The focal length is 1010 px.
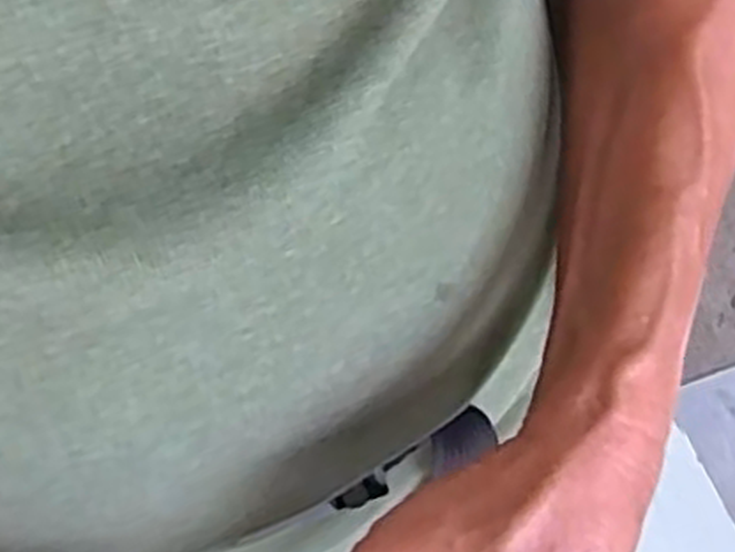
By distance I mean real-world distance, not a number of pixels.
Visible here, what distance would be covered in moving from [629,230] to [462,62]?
0.217ft

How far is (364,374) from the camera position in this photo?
28.0cm

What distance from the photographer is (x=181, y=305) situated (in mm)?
247

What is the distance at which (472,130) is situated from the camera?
0.903 feet

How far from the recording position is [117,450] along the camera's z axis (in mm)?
267

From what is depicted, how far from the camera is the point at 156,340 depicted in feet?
0.84

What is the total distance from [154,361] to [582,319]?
11.1 centimetres

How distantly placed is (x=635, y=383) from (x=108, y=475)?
5.35 inches

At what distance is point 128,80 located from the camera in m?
0.24

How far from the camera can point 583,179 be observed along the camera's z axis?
0.30 metres

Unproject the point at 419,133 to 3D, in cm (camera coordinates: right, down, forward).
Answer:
(1.5, -3.8, 26.6)

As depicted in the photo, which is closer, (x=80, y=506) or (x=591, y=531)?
(x=591, y=531)

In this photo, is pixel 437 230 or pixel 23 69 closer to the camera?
pixel 23 69

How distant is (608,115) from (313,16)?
0.10 m

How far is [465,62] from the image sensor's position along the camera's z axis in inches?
10.73

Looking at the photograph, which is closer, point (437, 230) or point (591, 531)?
point (591, 531)

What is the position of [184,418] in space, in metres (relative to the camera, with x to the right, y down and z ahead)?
(-0.044, 0.036, 0.269)

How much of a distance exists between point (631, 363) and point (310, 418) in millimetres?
89

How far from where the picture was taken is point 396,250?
0.27 metres

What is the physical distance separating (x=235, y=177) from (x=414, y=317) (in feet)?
0.23

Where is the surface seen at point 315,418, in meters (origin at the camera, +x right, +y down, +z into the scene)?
(-0.013, 0.039, 0.284)
